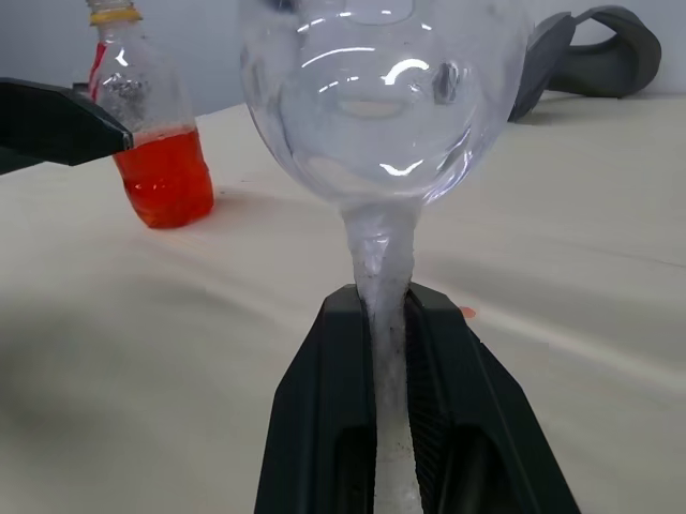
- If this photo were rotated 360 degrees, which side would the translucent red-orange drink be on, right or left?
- Left
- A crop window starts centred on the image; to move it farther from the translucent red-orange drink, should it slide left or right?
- Right
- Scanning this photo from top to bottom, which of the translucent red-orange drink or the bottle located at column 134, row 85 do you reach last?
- The translucent red-orange drink
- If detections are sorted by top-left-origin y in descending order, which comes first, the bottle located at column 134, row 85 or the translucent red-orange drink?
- The translucent red-orange drink
